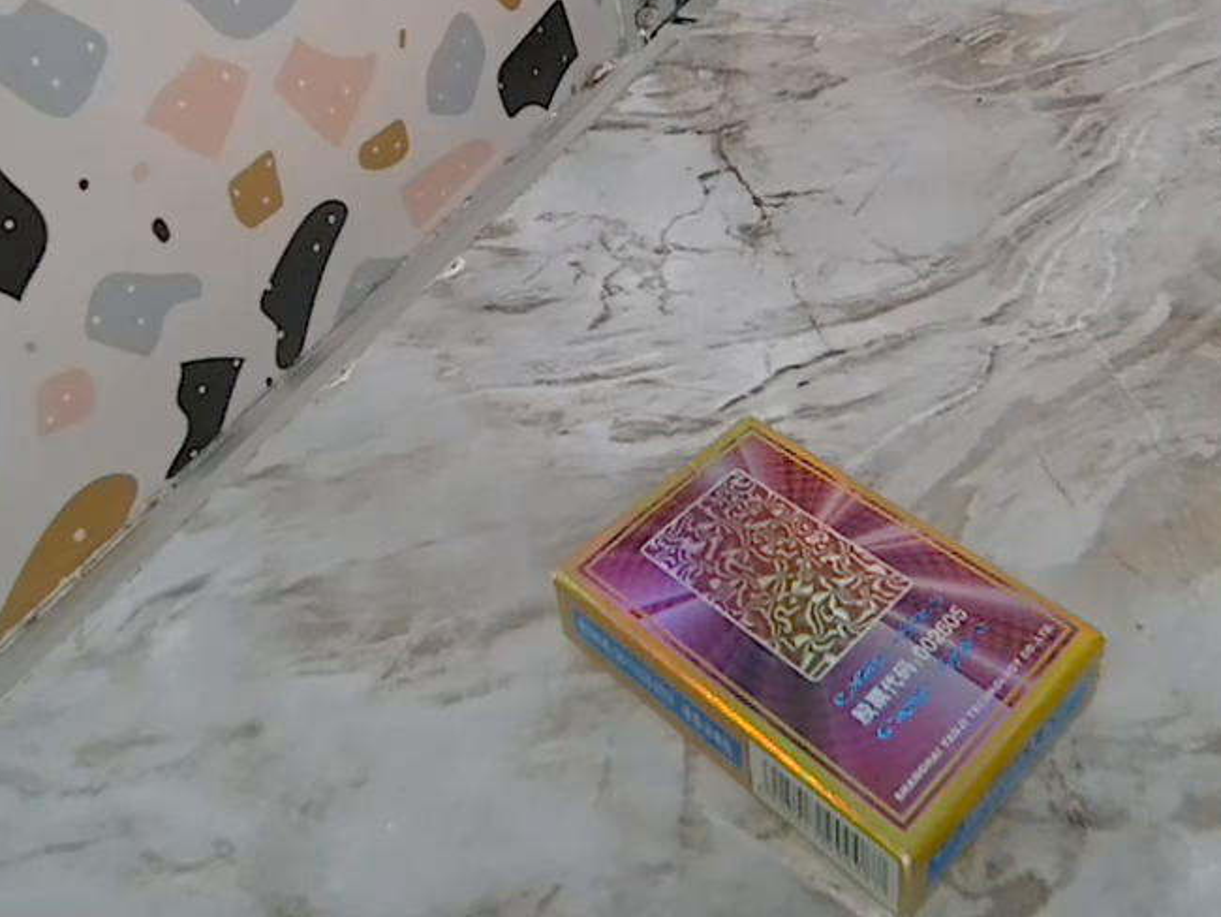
Operator: Give your best guess for how wide the small purple patterned card box at (870, 673) is.
Robot: For the small purple patterned card box at (870, 673), the width is 5.9cm.
Operator: Find the depth of the small purple patterned card box at (870, 673).
Robot: The small purple patterned card box at (870, 673) sits 22.8cm from the camera.
Operator: Sanity check: how long is the small purple patterned card box at (870, 673) really?
Robot: The length of the small purple patterned card box at (870, 673) is about 8.8cm.
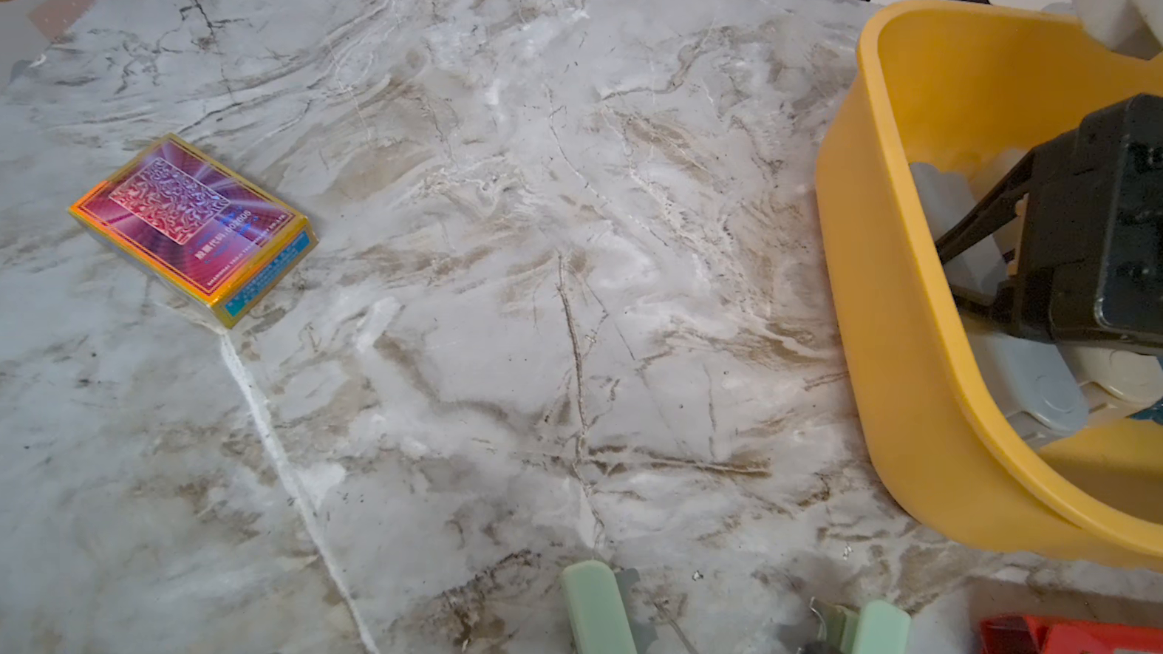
Operator: Give your best guess for how wide the box at (186, 219) is.
Robot: For the box at (186, 219), the width is 5.9cm.
Operator: Find the depth of the box at (186, 219).
Robot: The box at (186, 219) sits 22.6cm from the camera.
Operator: Sanity check: how long is the box at (186, 219) really?
Robot: The length of the box at (186, 219) is about 9.2cm.
